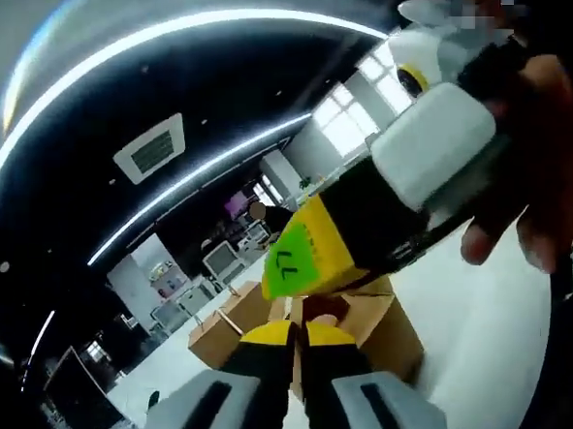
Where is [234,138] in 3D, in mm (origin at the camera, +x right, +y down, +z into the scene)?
(-1039, -1511, 3800)

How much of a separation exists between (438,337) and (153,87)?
2.29 meters

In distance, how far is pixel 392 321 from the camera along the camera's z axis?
12.1 cm

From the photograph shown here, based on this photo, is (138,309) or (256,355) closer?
(256,355)

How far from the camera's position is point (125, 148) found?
1612mm

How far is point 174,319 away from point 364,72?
6162mm

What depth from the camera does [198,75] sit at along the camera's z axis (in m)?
1.66

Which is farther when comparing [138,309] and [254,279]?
[138,309]

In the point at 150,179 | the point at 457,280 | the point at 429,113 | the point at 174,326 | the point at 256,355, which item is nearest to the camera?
the point at 429,113

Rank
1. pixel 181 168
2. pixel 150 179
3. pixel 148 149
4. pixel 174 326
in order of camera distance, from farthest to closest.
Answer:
pixel 181 168
pixel 150 179
pixel 174 326
pixel 148 149

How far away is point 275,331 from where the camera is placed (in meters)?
0.09

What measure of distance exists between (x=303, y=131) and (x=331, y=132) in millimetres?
929

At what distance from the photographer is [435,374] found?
0.10 m

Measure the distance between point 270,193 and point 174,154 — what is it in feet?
13.88

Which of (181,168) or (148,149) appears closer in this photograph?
(148,149)

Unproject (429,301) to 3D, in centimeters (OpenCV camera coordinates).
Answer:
(16.0, 9.5, 17.4)

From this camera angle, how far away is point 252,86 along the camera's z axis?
2.59m

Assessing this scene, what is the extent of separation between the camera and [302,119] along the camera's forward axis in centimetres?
529.1

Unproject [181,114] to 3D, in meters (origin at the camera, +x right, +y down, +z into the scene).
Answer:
(-1.212, -1.178, 1.955)

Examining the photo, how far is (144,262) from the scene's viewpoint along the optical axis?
324.5 cm

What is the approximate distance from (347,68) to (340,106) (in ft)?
3.57

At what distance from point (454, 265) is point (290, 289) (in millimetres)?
235

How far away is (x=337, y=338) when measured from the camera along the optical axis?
8.1 centimetres
